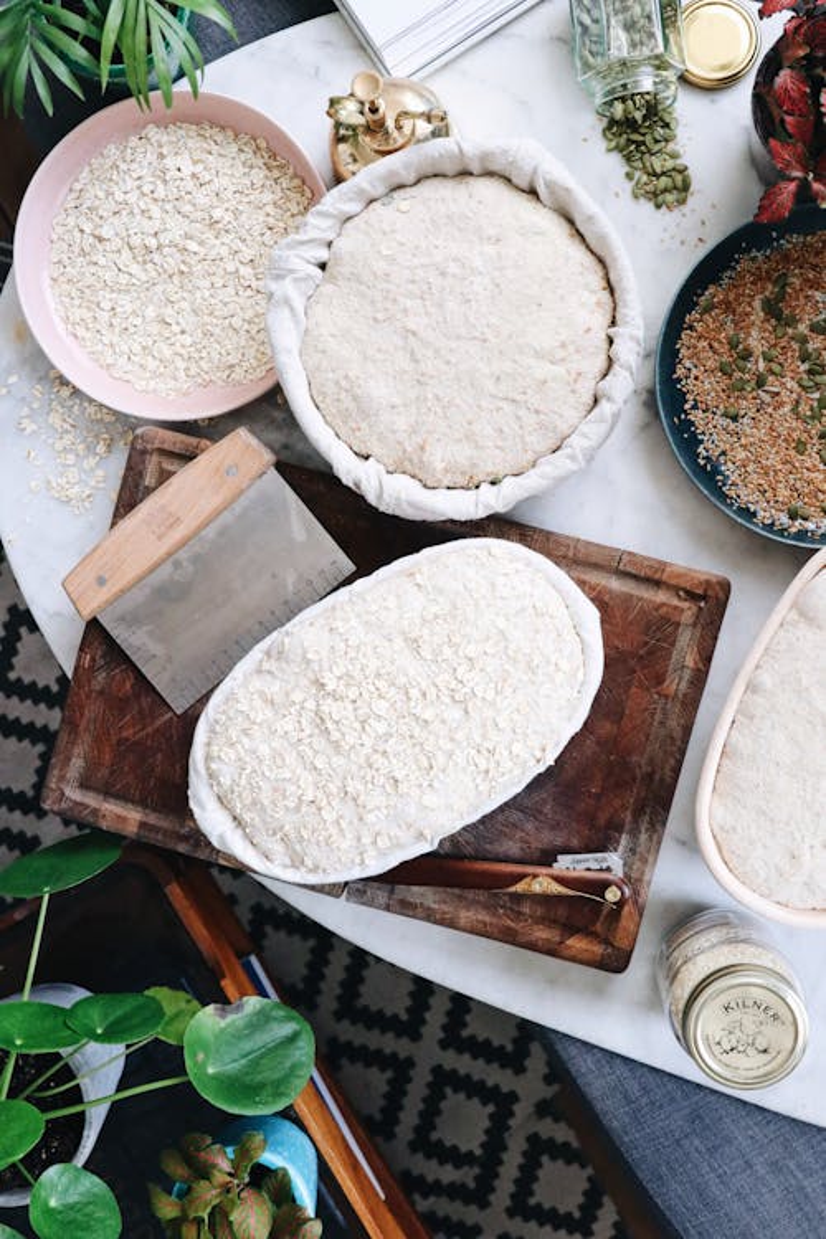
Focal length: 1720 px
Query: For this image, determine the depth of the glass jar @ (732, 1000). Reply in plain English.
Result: That's 41.3in.
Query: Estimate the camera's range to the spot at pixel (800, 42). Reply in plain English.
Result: Depth: 39.1in.
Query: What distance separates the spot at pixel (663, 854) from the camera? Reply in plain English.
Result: Roughly 44.2in from the viewpoint.
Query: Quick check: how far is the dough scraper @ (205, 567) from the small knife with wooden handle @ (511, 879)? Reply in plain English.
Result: Somewhere around 10.7in.
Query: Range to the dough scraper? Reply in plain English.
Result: It's roughly 42.6in from the lens.
